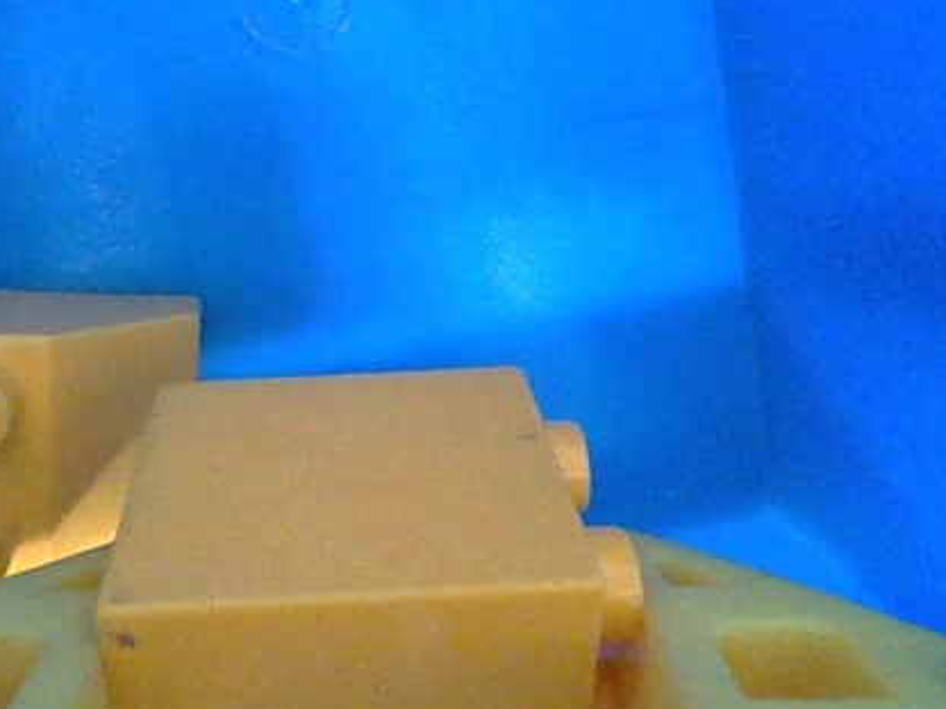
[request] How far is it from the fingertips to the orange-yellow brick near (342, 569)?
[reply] Around 26mm
